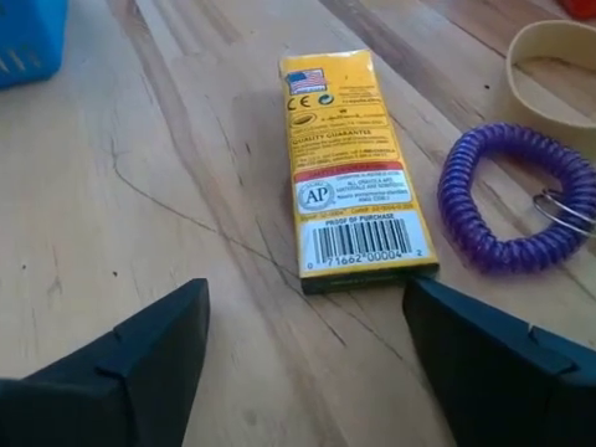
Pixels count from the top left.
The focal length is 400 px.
**If this image were shown on a transparent display and viewed from its front, is the barcode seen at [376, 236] to the left or right of the purple coil?**
left

**If this photo were flipped vertically, top to bottom, would the purple coil be on the right or left side of the barcode?**
right

